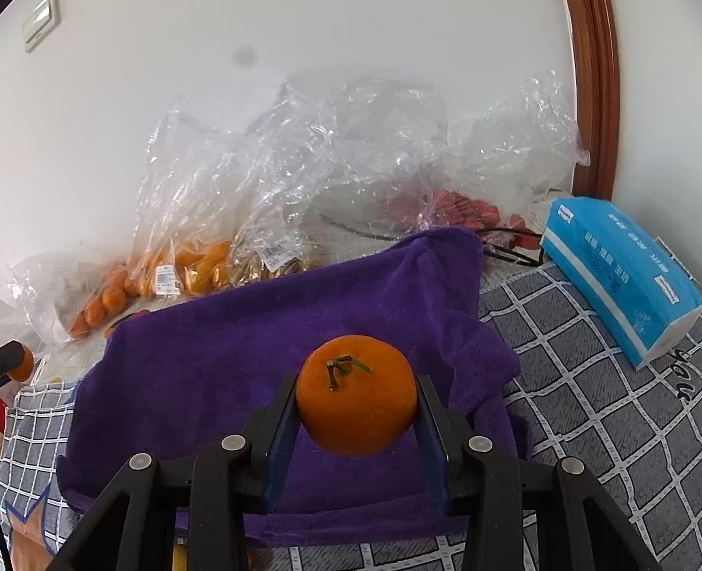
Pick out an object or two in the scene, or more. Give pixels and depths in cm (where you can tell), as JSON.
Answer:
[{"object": "larger orange", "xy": [356, 396], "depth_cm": 8.9}, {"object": "blue tissue pack", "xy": [620, 276], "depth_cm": 17.0}, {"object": "grey checked cloth", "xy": [635, 415]}]

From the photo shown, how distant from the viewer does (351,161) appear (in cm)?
25.4

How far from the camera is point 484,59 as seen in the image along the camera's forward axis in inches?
12.56

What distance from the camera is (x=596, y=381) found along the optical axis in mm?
160

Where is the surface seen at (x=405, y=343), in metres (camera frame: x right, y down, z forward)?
(0.041, 0.043, 0.234)

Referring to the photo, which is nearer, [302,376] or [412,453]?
[302,376]

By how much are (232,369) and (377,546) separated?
18.0cm

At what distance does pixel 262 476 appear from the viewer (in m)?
0.064

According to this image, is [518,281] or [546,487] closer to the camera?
[546,487]

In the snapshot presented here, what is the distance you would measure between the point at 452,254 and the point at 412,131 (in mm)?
109

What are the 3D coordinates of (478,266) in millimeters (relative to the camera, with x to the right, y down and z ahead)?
(112, -17, 266)

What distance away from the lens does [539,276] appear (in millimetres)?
245

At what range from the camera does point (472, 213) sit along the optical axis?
313 millimetres

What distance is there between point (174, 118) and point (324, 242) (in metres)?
0.206

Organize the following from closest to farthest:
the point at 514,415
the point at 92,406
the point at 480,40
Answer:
the point at 514,415, the point at 92,406, the point at 480,40

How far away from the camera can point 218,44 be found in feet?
0.924

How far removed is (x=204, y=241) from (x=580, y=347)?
396 mm

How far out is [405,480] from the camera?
6.09 inches
